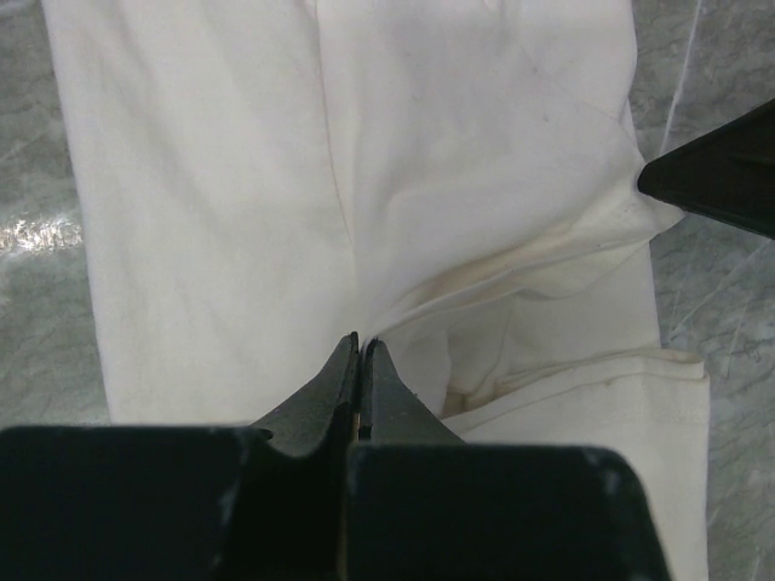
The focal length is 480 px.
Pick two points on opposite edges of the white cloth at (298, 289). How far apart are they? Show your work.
Physical span: about 24.1 cm
Edges: (92, 289), (652, 289)
Span in pixels = 652 - 92 = 560 px
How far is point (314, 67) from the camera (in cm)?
18.4
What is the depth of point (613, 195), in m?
0.211
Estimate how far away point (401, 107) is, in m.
0.186
